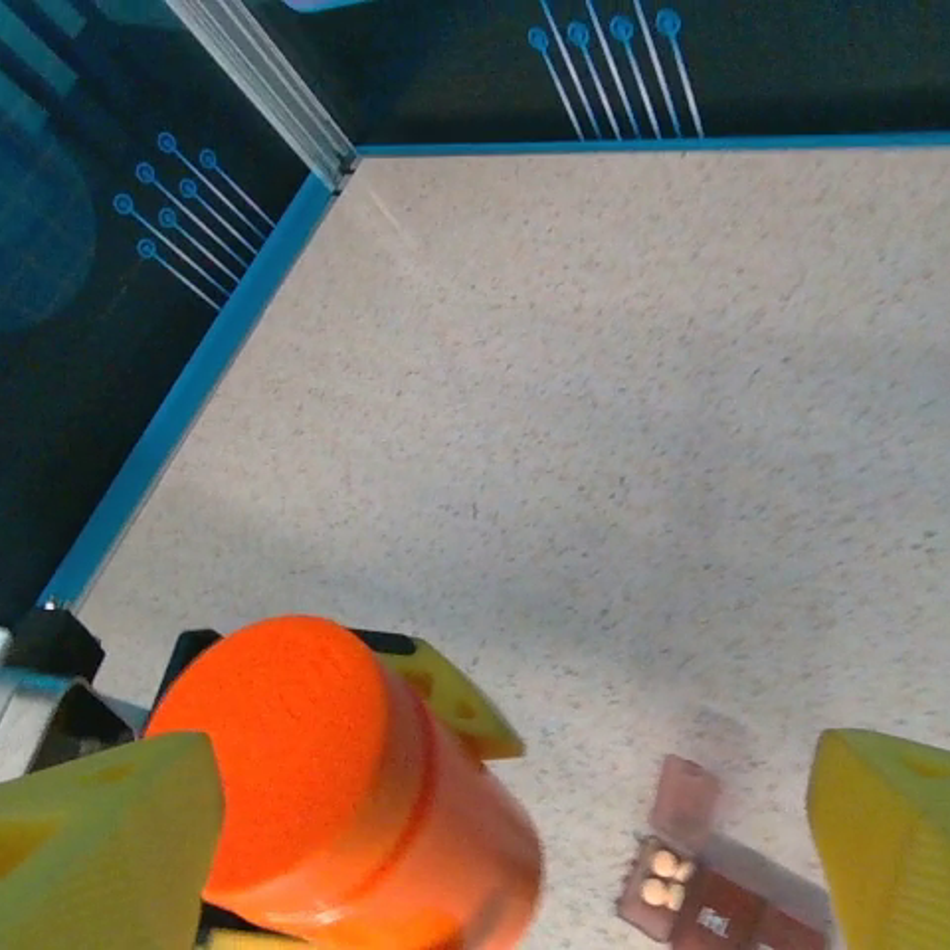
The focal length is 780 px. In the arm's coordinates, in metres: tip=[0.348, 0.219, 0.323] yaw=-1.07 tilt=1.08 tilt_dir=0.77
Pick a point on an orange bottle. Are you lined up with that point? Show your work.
Orange bottle: pixel (369, 836)
Spot straight below the gripper: (832, 905)
Offset right in the image ≈ -0.039 m
Offset up in the image ≈ -0.001 m
Image right, in the arm's axes = (cos(yaw), sin(yaw)) = (cos(-1.07), sin(-1.07)) = (0.480, -0.877)
Image up, in the arm's axes = (-sin(yaw), cos(yaw)) = (0.877, 0.480)
Move = offset right · image right + offset up · image up = -0.039 · (0.480, -0.877) + (-0.001) · (0.877, 0.480) = (-0.020, 0.034) m
Goal = tip + move = (0.348, 0.219) + (-0.020, 0.034) = (0.328, 0.253) m
Length of the move = √((-0.020)² + 0.034²) = 0.039 m
Lined up (within 0.02 m)? 0.039 ≥ 0.02, so no
